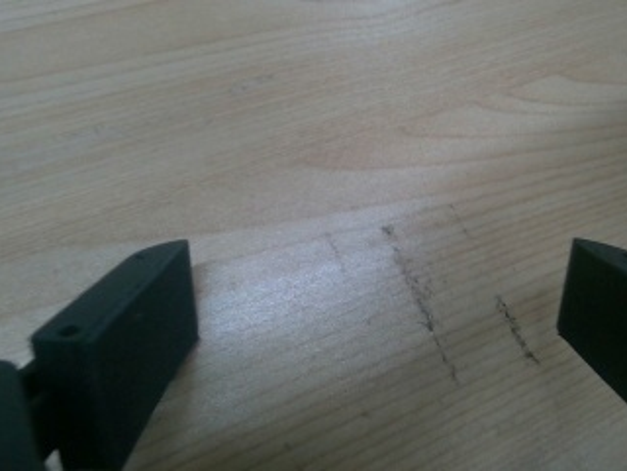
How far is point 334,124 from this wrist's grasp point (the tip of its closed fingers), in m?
0.042

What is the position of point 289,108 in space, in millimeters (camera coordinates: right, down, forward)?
(-7, -37, 124)

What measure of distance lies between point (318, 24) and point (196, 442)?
123mm

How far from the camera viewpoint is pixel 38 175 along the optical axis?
11.1cm

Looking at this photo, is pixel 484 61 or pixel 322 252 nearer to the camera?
pixel 322 252

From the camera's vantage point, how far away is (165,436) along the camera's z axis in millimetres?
94

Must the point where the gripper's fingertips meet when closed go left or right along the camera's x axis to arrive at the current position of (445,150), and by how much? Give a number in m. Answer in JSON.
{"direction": "right", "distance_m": 0.024}

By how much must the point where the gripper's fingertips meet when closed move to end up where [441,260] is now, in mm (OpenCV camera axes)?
(20, -1, 1)

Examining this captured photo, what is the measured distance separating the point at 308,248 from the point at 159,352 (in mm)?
47

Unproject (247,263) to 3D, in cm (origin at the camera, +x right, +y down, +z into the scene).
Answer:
(-1.6, 0.7, 10.8)

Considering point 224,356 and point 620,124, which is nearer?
point 224,356

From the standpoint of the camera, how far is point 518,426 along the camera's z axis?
101 mm

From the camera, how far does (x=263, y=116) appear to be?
0.402 ft

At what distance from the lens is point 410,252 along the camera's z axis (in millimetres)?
113

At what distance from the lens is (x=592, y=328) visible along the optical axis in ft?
0.269

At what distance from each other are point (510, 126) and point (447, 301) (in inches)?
2.41

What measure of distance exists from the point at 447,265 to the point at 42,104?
117 mm

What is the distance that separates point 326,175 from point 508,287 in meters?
0.058

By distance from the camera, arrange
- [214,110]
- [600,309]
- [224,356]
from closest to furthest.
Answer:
[600,309] → [224,356] → [214,110]

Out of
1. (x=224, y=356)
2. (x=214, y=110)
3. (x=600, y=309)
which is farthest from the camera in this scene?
(x=214, y=110)

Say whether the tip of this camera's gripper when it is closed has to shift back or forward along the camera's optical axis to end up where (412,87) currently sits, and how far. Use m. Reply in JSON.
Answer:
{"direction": "forward", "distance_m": 0.018}

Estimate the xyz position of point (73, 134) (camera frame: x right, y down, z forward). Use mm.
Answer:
(-63, -27, 115)

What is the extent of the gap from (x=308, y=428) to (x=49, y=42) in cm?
12.6

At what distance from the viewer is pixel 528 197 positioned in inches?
4.82

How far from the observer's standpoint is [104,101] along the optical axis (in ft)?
0.391

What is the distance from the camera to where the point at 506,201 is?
0.398 feet

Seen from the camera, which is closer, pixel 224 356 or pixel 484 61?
pixel 224 356
